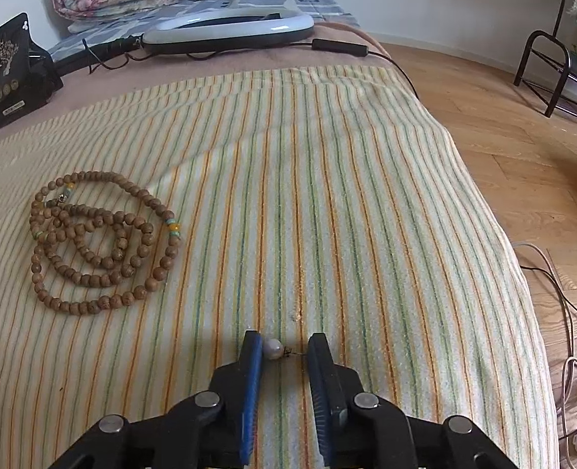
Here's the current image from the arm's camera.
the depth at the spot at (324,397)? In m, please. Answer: 0.07 m
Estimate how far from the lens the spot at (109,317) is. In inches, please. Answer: 5 in
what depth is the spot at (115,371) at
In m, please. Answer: 0.11 m
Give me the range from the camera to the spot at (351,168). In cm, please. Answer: 19 cm
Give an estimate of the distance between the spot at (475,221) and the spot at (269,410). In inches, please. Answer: 6 in
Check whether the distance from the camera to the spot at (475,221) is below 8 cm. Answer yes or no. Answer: no
